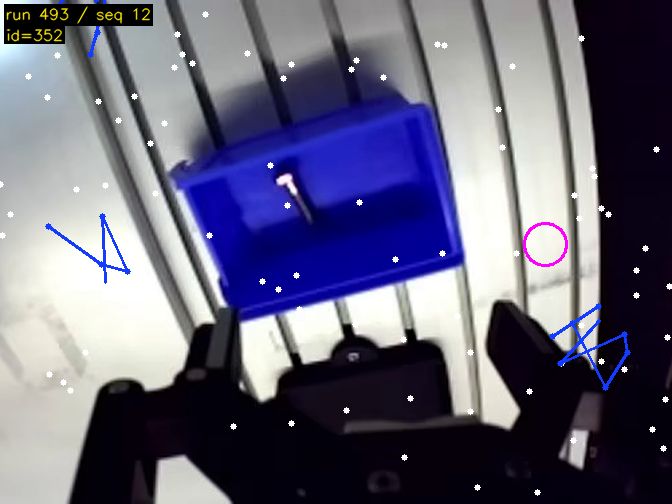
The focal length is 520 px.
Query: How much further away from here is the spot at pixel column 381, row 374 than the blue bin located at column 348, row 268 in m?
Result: 0.100 m.
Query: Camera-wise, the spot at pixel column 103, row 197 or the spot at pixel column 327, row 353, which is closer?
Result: The spot at pixel column 103, row 197.
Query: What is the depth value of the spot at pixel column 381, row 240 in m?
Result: 0.353 m.
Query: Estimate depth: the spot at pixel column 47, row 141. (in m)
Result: 0.336 m.
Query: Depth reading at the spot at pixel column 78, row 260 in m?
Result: 0.379 m.
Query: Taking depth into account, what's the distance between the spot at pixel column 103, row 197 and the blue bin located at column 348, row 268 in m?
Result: 0.189 m.
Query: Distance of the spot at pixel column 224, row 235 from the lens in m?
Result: 0.357 m.
